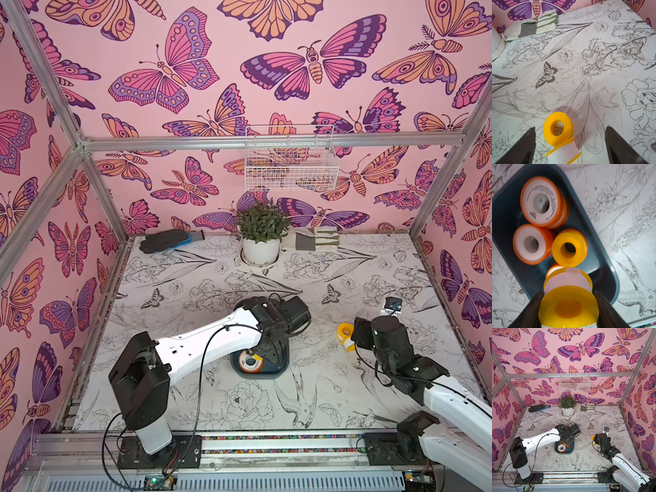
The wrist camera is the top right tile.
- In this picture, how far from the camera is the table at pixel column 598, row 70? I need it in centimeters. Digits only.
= 26.0
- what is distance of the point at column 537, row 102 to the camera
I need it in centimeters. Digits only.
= 24.0
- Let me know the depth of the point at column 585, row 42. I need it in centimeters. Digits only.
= 31.6
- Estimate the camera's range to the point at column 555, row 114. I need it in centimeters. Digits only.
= 19.6
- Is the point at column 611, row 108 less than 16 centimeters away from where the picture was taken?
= No
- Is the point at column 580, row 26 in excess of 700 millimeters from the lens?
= No
